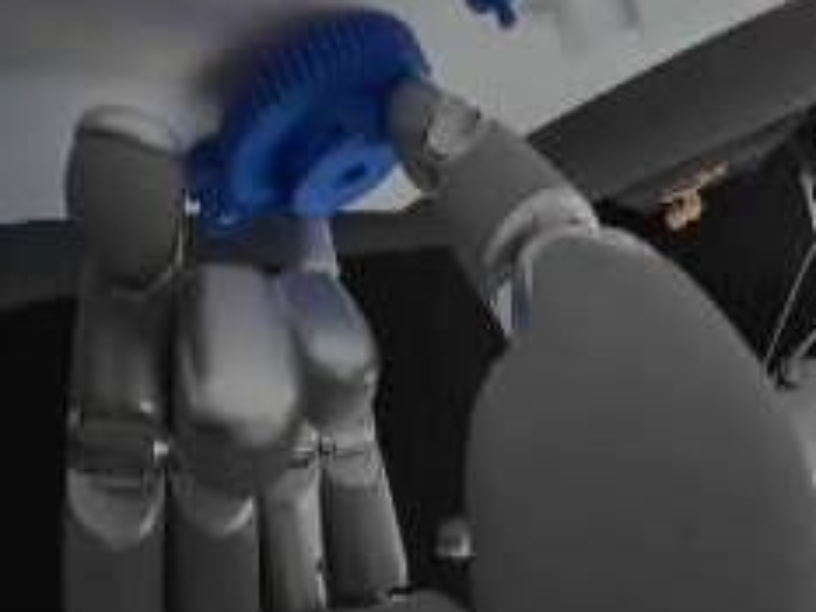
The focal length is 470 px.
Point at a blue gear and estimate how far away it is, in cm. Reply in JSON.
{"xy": [306, 138], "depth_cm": 11.0}
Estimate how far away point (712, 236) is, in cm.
205.7
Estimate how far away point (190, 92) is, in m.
0.105
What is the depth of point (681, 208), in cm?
167.8
